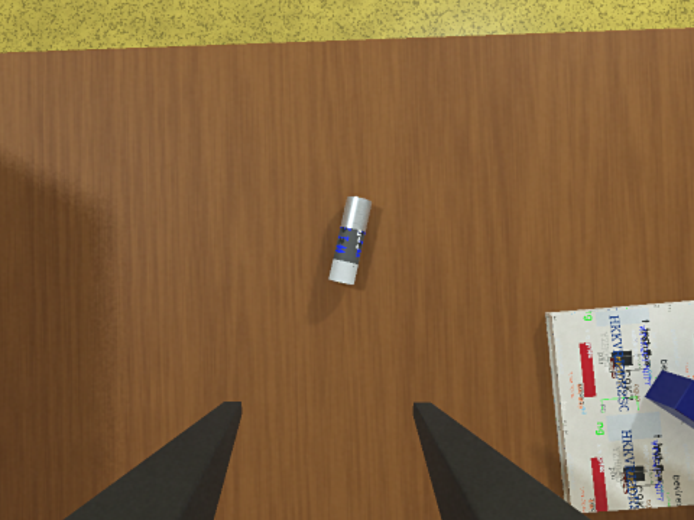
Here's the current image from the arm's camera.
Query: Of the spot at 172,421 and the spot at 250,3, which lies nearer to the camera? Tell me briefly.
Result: The spot at 172,421, I think.
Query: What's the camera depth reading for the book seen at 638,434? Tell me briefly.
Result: Maybe 37.3 cm.
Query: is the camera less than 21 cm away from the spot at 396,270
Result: No
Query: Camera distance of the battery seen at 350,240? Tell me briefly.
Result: It's roughly 35.5 cm from the lens.
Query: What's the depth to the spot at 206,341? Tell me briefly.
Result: Estimated at 36.9 cm.
